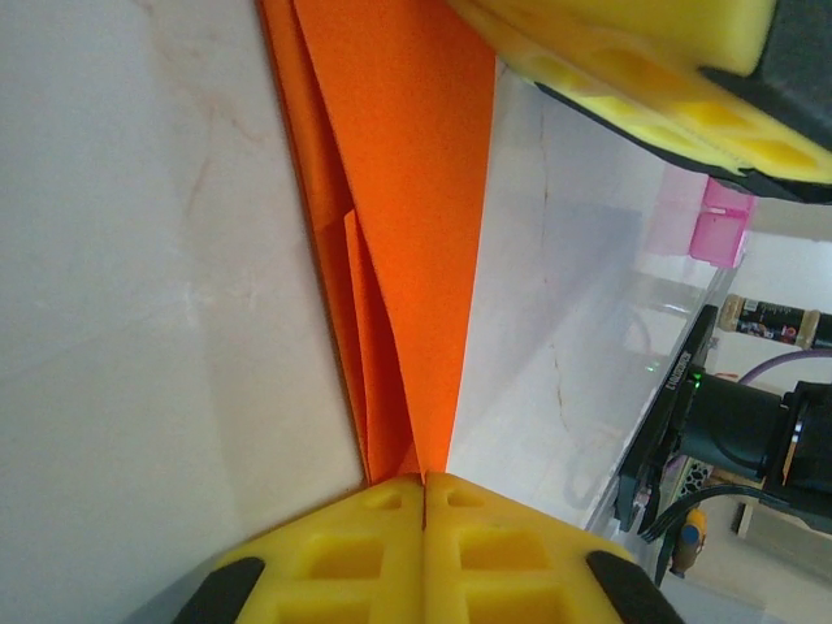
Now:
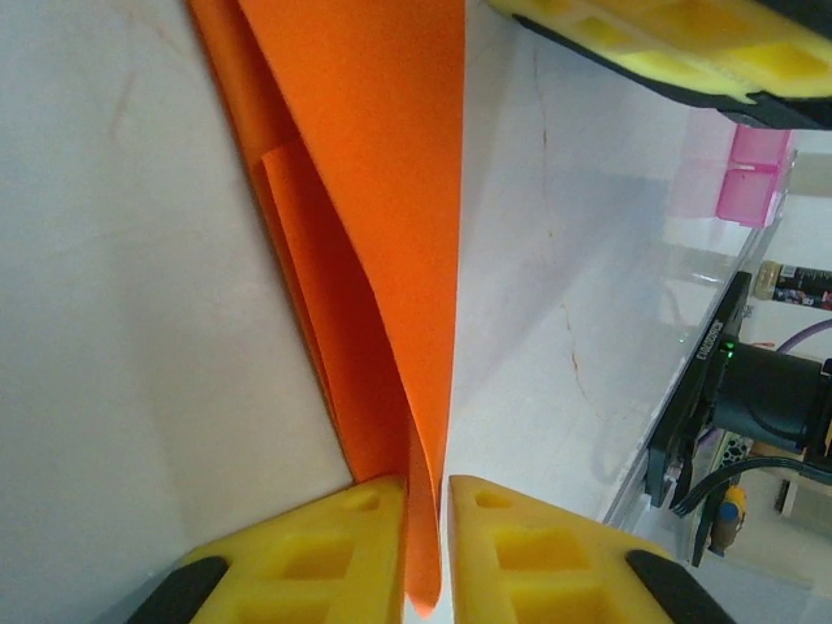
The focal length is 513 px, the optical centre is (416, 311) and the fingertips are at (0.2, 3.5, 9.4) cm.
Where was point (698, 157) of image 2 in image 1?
[674, 200]
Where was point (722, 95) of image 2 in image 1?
[716, 166]
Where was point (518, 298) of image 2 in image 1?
[515, 339]
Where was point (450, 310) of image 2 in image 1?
[460, 357]
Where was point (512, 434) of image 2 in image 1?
[502, 467]
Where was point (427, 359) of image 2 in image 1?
[437, 397]
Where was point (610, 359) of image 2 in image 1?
[589, 390]
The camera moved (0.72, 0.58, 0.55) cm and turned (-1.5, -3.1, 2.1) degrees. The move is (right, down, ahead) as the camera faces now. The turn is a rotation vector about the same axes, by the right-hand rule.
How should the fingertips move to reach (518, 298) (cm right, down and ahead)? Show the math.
Same point in image 1: (515, 339)
Lens distortion: small
Corrected for the turn = (515, 339) rotated by (1.5, 3.1, -2.1) degrees = (545, 322)
Shift in x = 545 - 518 = 27 px
Pixels from centre = 545 - 416 = 129 px
Depth = (focal length * move right - pixels from centre * move ahead) / shift = (513 * 0.72 - 129 * 0.55) / 27 = (369.36 - 70.95) / 27 = 298.41 / 27 = 11.1 cm
Right of the camera = (x - centre x) * depth / focal length = (518 - 416) * 11.1 / 513 = 2.2 cm
Down from the camera = (y - centre y) * depth / focal length = (298 - 311) * 11.1 / 513 = -0.3 cm
Offset = (right, down, depth) - fingertips = (2.2, -0.3, 11.1) - (0.2, 3.5, 9.4) = (2.0, -3.8, 1.7) cm
Is that point where the fingertips would close? no
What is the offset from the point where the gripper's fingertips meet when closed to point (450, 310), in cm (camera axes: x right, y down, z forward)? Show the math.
Same point in image 1: (460, 357)
Lens distortion: small
Corrected for the turn = (460, 357) rotated by (1.5, 3.1, -2.1) degrees = (489, 342)
Shift in x = 489 - 450 = 39 px
Pixels from centre = 489 - 416 = 73 px
Depth = (focal length * move right - pixels from centre * move ahead) / shift = (513 * 0.72 - 73 * 0.55) / 39 = (369.36 - 40.15) / 39 = 329.21 / 39 = 8.4 cm
Right of the camera = (x - centre x) * depth / focal length = (450 - 416) * 8.4 / 513 = 0.6 cm
Down from the camera = (y - centre y) * depth / focal length = (310 - 311) * 8.4 / 513 = 0.0 cm
Offset = (right, down, depth) - fingertips = (0.6, 0.0, 8.4) - (0.2, 3.5, 9.4) = (0.4, -3.5, -1.0) cm
Is that point where the fingertips would close? no
